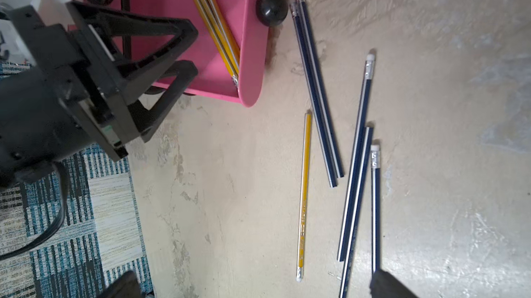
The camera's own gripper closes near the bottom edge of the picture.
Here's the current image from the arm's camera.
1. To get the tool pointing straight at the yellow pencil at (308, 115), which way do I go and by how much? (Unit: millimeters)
You'd go 55 millimetres to the right and 2 millimetres up.
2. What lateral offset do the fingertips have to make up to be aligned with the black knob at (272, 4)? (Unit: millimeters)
Close to 14 millimetres to the right.
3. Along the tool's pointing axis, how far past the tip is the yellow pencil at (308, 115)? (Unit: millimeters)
That'd be 188 millimetres.
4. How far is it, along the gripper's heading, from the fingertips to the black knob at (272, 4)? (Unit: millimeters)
191 millimetres from the fingertips.
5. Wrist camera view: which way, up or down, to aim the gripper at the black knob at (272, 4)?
Move up in the image.
